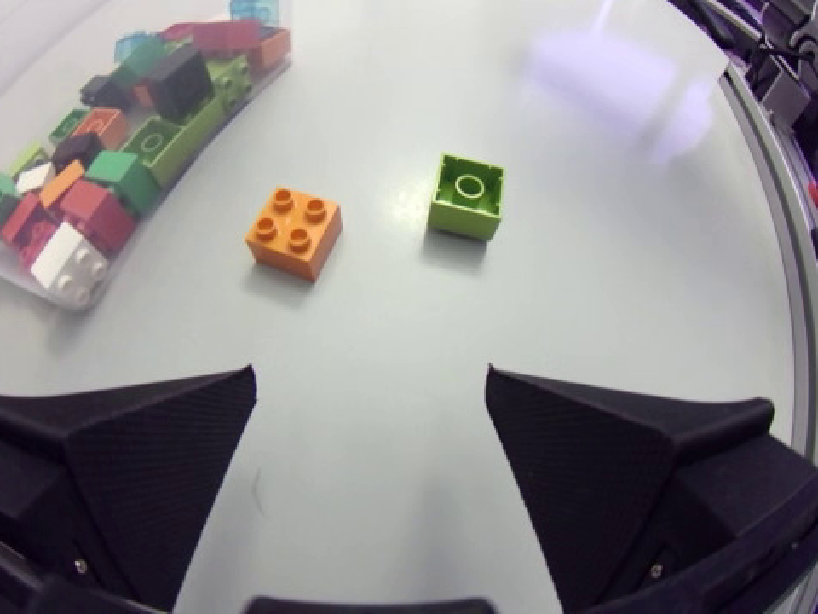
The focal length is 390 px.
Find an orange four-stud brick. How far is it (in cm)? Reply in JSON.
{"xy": [293, 229], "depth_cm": 15.8}
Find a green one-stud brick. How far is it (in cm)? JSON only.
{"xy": [467, 195], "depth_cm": 18.0}
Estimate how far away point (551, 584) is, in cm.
11.0
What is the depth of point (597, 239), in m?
0.181
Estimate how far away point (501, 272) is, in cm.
17.3
